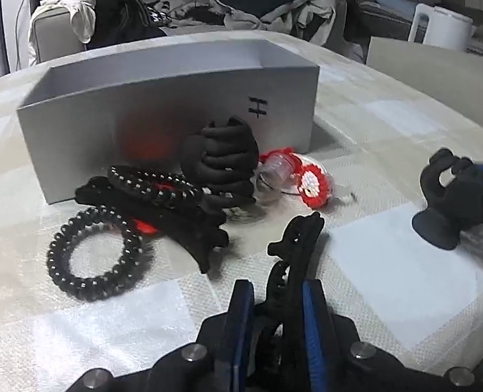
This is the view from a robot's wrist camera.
What's the distance to the spot at (330, 204) from the camera position? A rough figure will do. Use a full sentence.
From where the picture was taken, the spot at (330, 204) is about 183mm away.
What's the distance to the flat black hair clip at pixel (293, 256) from the camera position? A rough figure will do. Use a full sentence.
From where the picture was taken, the flat black hair clip at pixel (293, 256) is about 137mm away.
What's the distance to the checked table at pixel (13, 325) from the camera position? A rough figure will do. Use a full sentence.
From where the picture was taken, the checked table at pixel (13, 325) is about 112mm away.
What's the distance to the open grey box at pixel (172, 103) from the camera position? A rough figure will do. Use a full sentence.
From where the picture was taken, the open grey box at pixel (172, 103) is about 163mm away.
What's the distance to the spot at (230, 171) from the camera position? A rough figure will do. Use a full sentence.
From where the picture was taken, the spot at (230, 171) is about 156mm away.
What's the distance to the spot at (339, 304) from the camera position? A rough figure will do. Use a full sentence.
From where the picture was taken, the spot at (339, 304) is about 128mm away.
The spot at (53, 121) vs the spot at (433, 320): is the first one farther from the camera? Reply YES or NO.
YES
